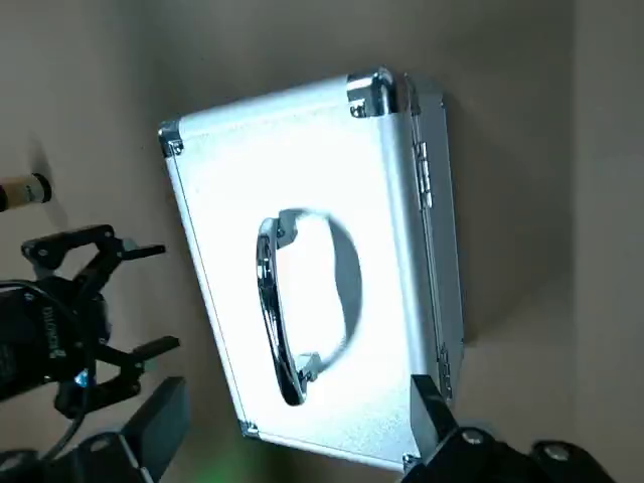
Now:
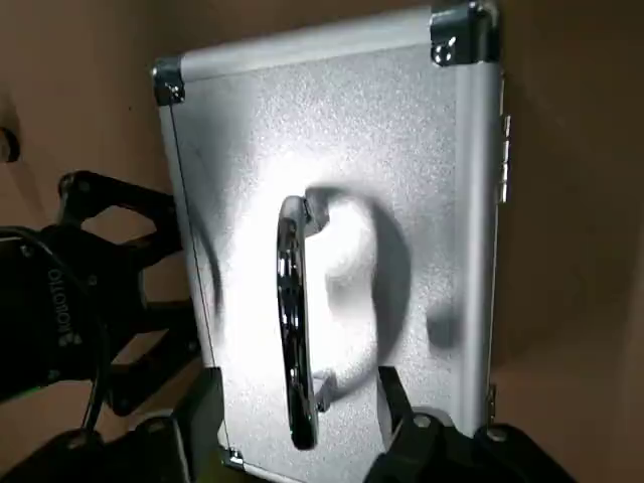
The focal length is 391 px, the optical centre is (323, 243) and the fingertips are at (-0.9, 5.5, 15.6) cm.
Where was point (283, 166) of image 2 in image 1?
[260, 197]
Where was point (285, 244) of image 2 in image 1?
[262, 254]
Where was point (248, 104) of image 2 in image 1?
[231, 152]
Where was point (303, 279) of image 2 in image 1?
[275, 279]
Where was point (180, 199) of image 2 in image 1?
[189, 229]
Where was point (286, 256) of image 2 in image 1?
[263, 263]
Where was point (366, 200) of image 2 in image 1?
[323, 216]
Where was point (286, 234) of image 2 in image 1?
[263, 247]
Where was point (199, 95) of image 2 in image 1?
[195, 148]
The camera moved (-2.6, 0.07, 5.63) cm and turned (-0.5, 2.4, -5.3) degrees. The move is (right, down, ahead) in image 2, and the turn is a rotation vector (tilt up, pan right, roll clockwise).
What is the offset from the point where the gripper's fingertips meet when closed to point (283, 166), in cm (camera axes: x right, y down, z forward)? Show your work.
Match in image 1: (260, 197)
Lens distortion: small
Without the rotation = (260, 197) rotated by (0.5, -2.4, 5.3) degrees = (248, 187)
Shift in x = 248 − 283 = -35 px
Pixels from centre = 248 − 323 = -75 px
Depth = (focal length × move right − pixels from centre × move ahead) / shift = (391 × (-2.6) − (-75) × 5.63) / (-35) = (-1016.6 − (-422.25)) / (-35) = -594.35 / (-35) = 17.0 cm
Right of the camera = (x − centre x) × depth / focal length = (283 − 323) × 17.0 / 391 = -1.7 cm
Down from the camera = (y − centre y) × depth / focal length = (166 − 243) × 17.0 / 391 = -3.3 cm
From the fingertips = (right, down, depth) − fingertips = (-1.7, -3.3, 17.0) − (-0.9, 5.5, 15.6) = (-0.8, -8.8, 1.4) cm
Would the fingertips close on that exact spot? no
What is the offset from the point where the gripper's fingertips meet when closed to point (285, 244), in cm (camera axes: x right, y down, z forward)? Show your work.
Match in image 1: (262, 254)
Lens distortion: small
Without the rotation = (262, 254) rotated by (0.5, -2.4, 5.3) degrees = (245, 244)
Shift in x = 245 − 285 = -40 px
Pixels from centre = 245 − 323 = -78 px
Depth = (focal length × move right − pixels from centre × move ahead) / shift = (391 × (-2.6) − (-78) × 5.63) / (-40) = (-1016.6 − (-439.14)) / (-40) = -577.46 / (-40) = 14.4 cm
Right of the camera = (x − centre x) × depth / focal length = (285 − 323) × 14.4 / 391 = -1.4 cm
Down from the camera = (y − centre y) × depth / focal length = (244 − 243) × 14.4 / 391 = 0.0 cm
From the fingertips = (right, down, depth) − fingertips = (-1.4, 0.0, 14.4) − (-0.9, 5.5, 15.6) = (-0.5, -5.5, -1.2) cm
Would the fingertips close on that exact spot? no
